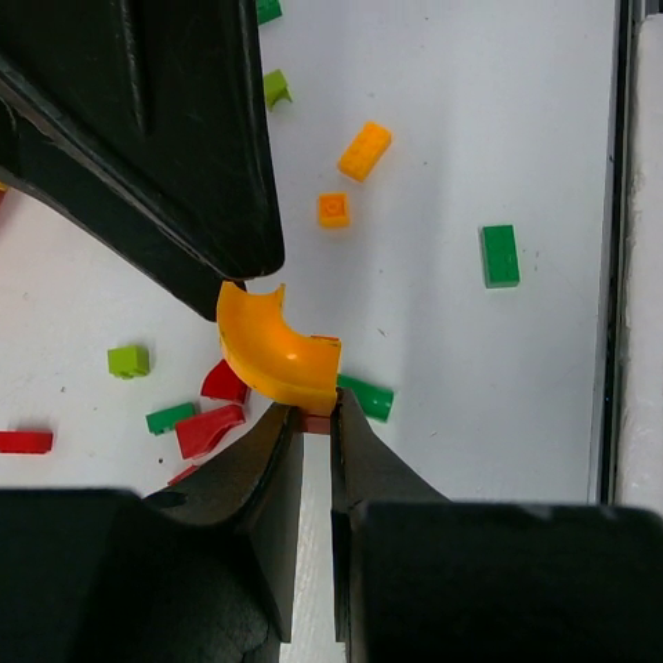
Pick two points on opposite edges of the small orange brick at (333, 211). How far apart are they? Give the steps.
Actual size ≈ 2.0 cm
Endpoints: (333, 192), (333, 227)
Apparent size = 227 - 192 = 35 px
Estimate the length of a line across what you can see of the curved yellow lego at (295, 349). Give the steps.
Actual size ≈ 2.9 cm
Endpoints: (220, 341), (338, 354)
Apparent size = √((338 - 220)² + (354 - 341)²) = 119 px
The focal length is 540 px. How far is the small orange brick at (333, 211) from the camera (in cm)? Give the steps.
Depth = focal length · actual size / apparent size = 540 · 2.0 / 35 = 30.9 cm
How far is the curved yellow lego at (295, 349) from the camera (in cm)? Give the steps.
Depth = focal length · actual size / apparent size = 540 · 2.9 / 119 = 13.2 cm
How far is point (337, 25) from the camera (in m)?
0.338
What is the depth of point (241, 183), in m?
0.105
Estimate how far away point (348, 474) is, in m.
0.086
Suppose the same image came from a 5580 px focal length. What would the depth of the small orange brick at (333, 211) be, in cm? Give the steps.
Depth = focal length · actual size / apparent size = 5580 · 2.0 / 35 = 318.9 cm
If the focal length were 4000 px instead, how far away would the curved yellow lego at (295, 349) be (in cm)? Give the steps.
Depth = focal length · actual size / apparent size = 4000 · 2.9 / 119 = 97.5 cm
